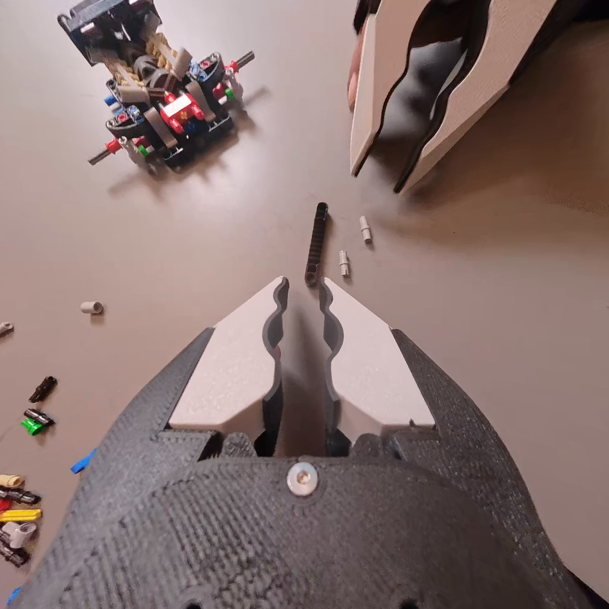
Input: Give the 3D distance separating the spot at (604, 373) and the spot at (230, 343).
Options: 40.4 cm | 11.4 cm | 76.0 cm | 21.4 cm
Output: 21.4 cm
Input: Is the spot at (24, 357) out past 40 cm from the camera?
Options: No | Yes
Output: No
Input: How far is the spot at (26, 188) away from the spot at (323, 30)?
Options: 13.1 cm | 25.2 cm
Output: 25.2 cm
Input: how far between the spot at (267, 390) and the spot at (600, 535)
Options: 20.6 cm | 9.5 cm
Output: 20.6 cm
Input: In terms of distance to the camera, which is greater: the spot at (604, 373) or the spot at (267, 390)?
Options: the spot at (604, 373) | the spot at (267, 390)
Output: the spot at (604, 373)
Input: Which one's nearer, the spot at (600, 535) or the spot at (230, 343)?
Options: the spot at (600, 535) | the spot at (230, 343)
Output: the spot at (230, 343)
